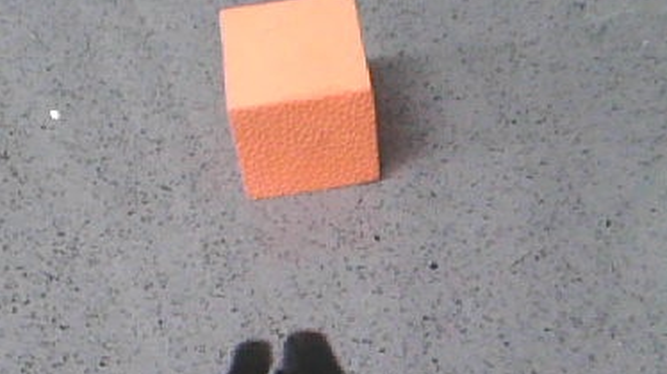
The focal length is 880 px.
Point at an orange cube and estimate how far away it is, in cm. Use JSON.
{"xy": [296, 77], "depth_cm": 35.1}
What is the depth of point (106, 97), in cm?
44.4
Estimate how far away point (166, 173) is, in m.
0.406
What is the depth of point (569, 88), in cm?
41.0
